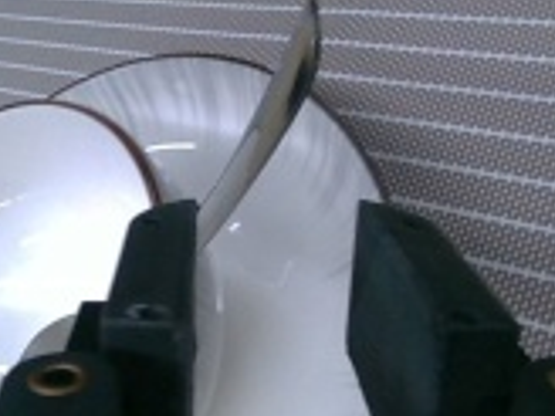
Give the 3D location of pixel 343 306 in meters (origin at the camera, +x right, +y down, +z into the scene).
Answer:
(0.017, 0.026, 0.201)

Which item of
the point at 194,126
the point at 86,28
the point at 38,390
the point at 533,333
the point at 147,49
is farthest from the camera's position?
the point at 86,28

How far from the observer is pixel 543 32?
22.0 cm

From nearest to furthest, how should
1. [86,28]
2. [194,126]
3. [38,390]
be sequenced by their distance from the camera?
[38,390] → [194,126] → [86,28]

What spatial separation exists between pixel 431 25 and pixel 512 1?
0.024 meters

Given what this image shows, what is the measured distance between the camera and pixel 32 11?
32.8cm

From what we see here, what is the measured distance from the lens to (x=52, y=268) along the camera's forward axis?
0.209 metres

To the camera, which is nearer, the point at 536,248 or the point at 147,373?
the point at 147,373

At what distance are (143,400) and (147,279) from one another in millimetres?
14

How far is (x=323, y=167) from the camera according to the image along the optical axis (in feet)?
0.686

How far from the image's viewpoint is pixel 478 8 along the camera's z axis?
23.3cm

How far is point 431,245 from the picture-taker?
9.1 centimetres

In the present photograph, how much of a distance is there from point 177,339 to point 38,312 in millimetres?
155

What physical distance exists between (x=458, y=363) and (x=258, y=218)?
15.1 centimetres

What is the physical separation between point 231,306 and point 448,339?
14.6 cm

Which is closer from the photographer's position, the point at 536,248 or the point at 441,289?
the point at 441,289

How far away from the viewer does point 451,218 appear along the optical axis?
20.9 centimetres

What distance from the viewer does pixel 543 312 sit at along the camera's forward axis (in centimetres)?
19.0

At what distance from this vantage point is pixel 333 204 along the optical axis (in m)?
0.207

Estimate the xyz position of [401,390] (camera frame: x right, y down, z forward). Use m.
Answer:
(0.014, 0.021, 0.085)

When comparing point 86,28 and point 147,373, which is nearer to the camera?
point 147,373

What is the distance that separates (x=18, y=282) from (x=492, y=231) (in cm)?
13.4

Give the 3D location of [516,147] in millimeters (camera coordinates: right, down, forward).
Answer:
(65, -17, 210)
